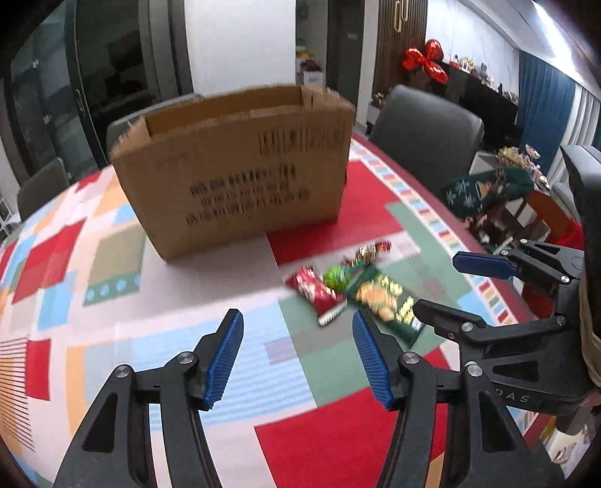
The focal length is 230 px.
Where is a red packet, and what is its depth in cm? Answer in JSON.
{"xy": [314, 293], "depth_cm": 21.1}
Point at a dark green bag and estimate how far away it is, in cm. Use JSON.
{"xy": [488, 192], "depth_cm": 40.4}
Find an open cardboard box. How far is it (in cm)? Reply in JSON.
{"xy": [233, 165], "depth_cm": 19.2}
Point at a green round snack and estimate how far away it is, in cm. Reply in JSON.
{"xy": [336, 278], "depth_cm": 21.9}
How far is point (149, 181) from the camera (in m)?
0.171
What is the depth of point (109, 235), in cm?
29.0
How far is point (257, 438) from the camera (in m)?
0.142
